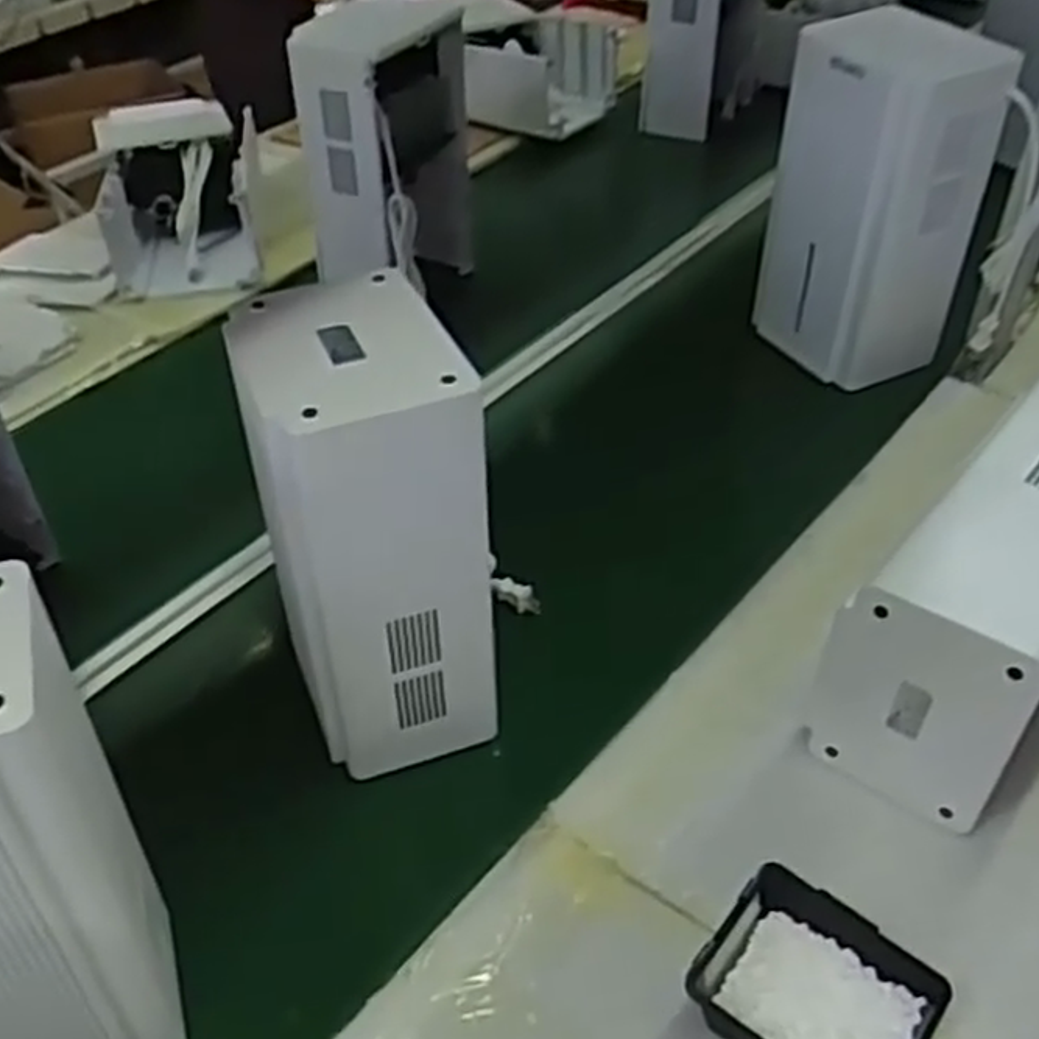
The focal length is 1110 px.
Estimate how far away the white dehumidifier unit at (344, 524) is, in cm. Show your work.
Edges: (334, 284), (440, 758)
True span ≈ 37.7 cm
Span in pixels = √((440 - 334)² + (758 - 284)²) = 486 px
Distance = focal length · true span / span in pixels = 1110 · 37.7 / 486 = 86.1 cm
